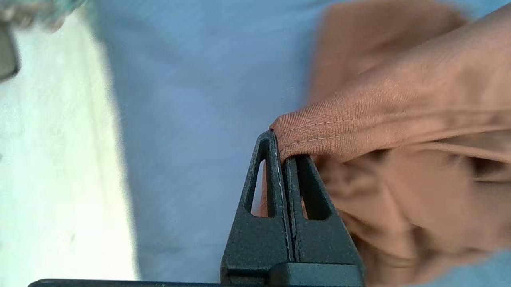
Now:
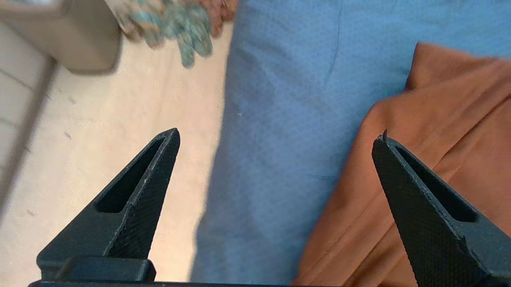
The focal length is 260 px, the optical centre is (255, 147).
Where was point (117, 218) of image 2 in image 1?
on the gripper
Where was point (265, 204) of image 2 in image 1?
[182, 211]
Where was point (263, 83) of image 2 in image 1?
[134, 74]
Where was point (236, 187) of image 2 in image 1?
[148, 201]
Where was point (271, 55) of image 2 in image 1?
[133, 34]
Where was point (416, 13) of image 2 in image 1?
out of view
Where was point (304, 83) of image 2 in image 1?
[182, 60]
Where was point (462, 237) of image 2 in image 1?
on the gripper
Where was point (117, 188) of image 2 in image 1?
on the gripper
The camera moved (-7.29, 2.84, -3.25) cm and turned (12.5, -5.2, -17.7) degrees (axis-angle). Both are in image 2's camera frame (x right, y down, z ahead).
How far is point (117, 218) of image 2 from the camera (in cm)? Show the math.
In image 1: it moves with the camera, so can't triangulate
Depth: about 7.3 cm
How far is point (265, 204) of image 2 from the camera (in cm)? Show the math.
In image 1: (182, 211)
Lens distortion: small
Corrected for the turn = (182, 211) rotated by (-12.5, 5.2, 17.7) degrees = (177, 248)
Disparity in x = 177 - 265 = -88 px
Pixels from centre = 177 - 255 = -78 px
Depth = (focal length * move right - pixels from centre * move ahead) / disparity = (260 * (-7.29) - (-78) * (-3.25)) / (-88) = (-1895.4 - 253.5) / (-88) = -2148.9 / (-88) = 24.4 cm
